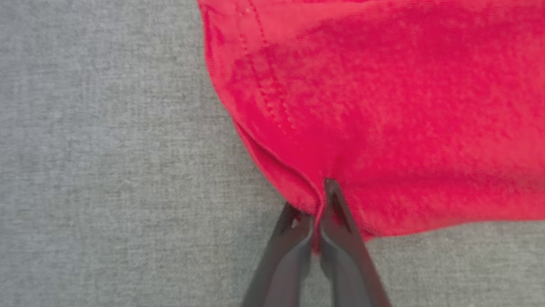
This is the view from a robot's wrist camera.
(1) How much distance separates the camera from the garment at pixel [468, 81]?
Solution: 3.7 in
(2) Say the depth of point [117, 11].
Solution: 4.5 in
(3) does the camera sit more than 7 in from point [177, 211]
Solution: no
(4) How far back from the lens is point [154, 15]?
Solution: 4.4 in
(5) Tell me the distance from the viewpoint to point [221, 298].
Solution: 3.9 in
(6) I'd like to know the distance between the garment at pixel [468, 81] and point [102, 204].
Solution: 5.1 in
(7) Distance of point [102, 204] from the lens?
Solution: 4.2 in
